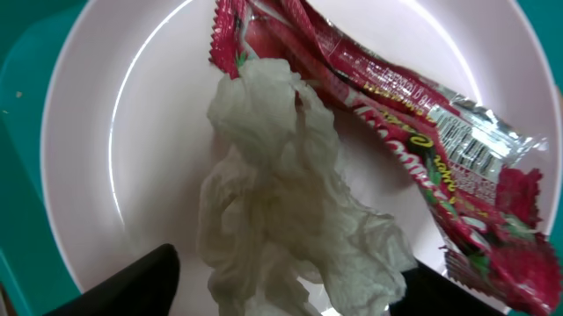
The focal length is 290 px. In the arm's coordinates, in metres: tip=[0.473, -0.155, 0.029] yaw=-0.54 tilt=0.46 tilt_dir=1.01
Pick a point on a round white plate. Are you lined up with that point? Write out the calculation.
Round white plate: at (134, 148)
Spot straight below the gripper: (279, 259)
Offset right in the image ≈ -0.058 m
Offset up in the image ≈ 0.037 m
Image right, in the arm's axes = (cos(yaw), sin(yaw)) = (cos(-0.54), sin(-0.54)) = (0.858, -0.514)
Image up, in the arm's axes = (-sin(yaw), cos(yaw)) = (0.514, 0.858)
Move = offset right * image right + offset up * image up = -0.058 * (0.858, -0.514) + 0.037 * (0.514, 0.858) = (-0.031, 0.062) m
Goal = tip + move = (0.473, -0.155) + (-0.031, 0.062) = (0.442, -0.093) m
Length of the move = sqrt((-0.031)^2 + 0.062^2) = 0.069 m
Lined up (within 0.02 m)? 0.069 >= 0.02, so no
